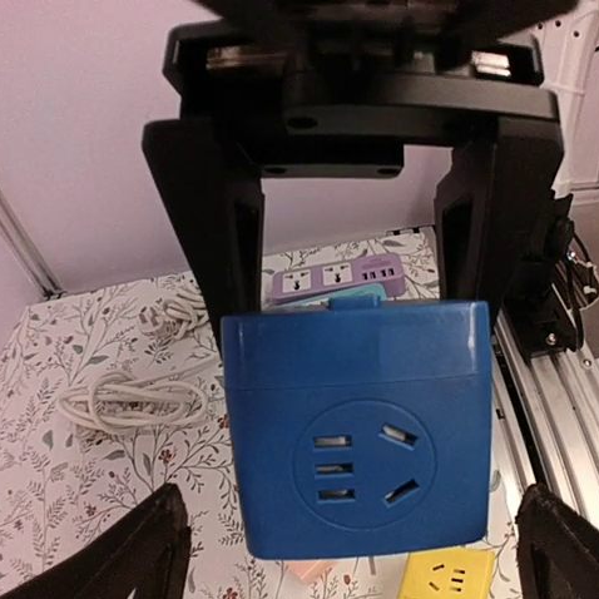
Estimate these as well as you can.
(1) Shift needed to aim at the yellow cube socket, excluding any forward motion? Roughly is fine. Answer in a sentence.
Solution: Relative to where the gripper currently aims, the yellow cube socket lies 67 mm to the right and 178 mm down.
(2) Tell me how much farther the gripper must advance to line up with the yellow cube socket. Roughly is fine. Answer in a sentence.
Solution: For the fingertips to be even with the yellow cube socket, the arm must advance 75 mm.
